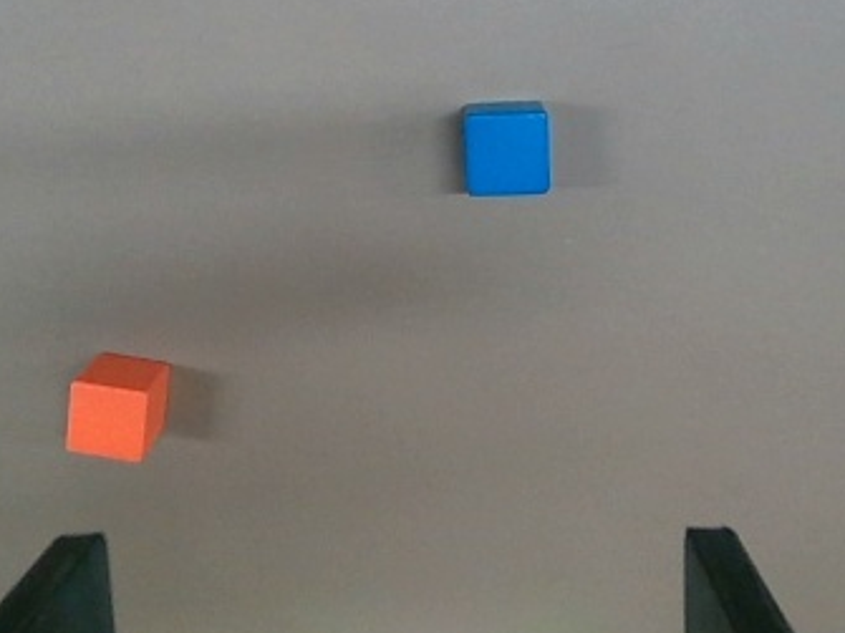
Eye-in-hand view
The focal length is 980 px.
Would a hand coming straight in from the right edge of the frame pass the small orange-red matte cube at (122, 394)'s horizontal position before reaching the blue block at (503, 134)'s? No
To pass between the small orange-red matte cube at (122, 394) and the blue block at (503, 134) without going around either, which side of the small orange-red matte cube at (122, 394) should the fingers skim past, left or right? Right
